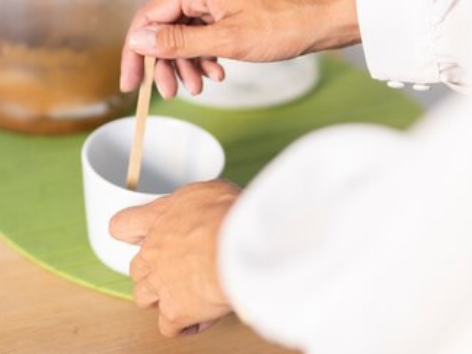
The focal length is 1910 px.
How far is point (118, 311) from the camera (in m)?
1.401
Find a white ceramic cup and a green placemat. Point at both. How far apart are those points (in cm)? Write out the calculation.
White ceramic cup: at (156, 179), depth ~ 148.9 cm
Green placemat: at (51, 166), depth ~ 154.7 cm
Offset in the image plane ~ 8.8 cm
Depth offset = 154.7 - 148.9 = 5.8 cm
Distance = sqrt(offset in the image plane**2 + depth offset**2) = sqrt(8.8**2 + 5.8**2) = 10.5 cm
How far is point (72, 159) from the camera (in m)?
1.559
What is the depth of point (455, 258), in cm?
102.4
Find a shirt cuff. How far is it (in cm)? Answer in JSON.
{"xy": [396, 25], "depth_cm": 143.1}
